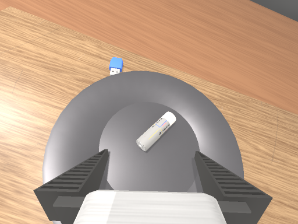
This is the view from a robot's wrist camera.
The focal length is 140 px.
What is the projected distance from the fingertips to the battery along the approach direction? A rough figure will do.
17 millimetres
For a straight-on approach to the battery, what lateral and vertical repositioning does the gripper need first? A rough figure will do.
5 millimetres to the right / 13 millimetres up
